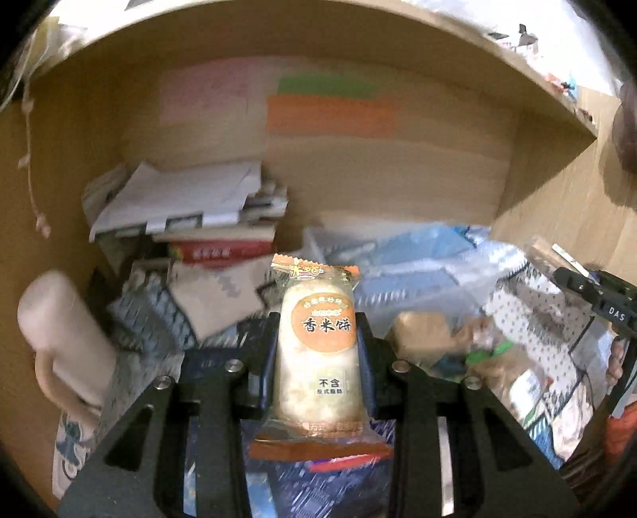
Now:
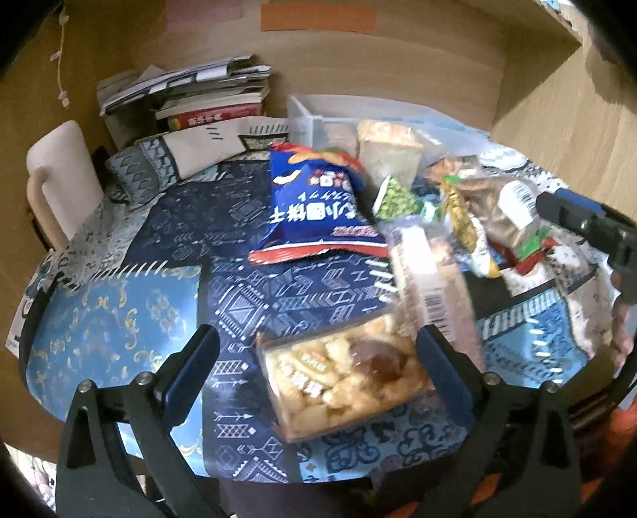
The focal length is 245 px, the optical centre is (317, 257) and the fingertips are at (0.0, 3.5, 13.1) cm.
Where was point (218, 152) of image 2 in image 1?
[236, 313]
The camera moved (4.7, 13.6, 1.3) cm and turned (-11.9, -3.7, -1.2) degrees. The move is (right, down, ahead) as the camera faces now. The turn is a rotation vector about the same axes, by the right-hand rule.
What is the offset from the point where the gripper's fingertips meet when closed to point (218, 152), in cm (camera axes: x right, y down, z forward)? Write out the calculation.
Match in image 1: (236, 313)
Lens distortion: too large to triangulate
Estimated depth ≈ 26.9 cm
Right of the camera ≈ -12.4 cm
Down from the camera ≈ -13.2 cm
Offset = (right, down, depth) - fingertips = (-12.4, -13.2, 26.9) - (0.0, 3.5, 13.1) = (-12.4, -16.7, 13.8) cm
If I closed now, would that point be between the fingertips? no
